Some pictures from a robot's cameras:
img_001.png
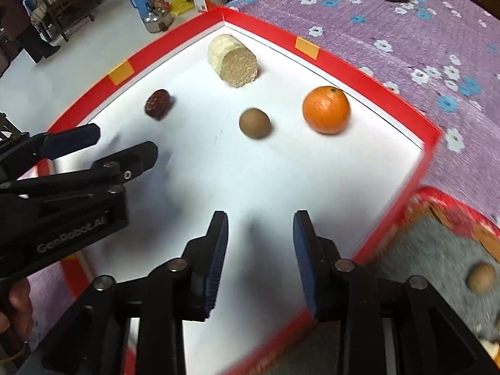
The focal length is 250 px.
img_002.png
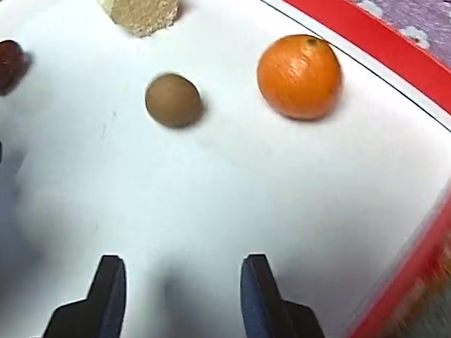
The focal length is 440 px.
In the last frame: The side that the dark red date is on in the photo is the left.
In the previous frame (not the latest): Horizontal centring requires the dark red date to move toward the right.
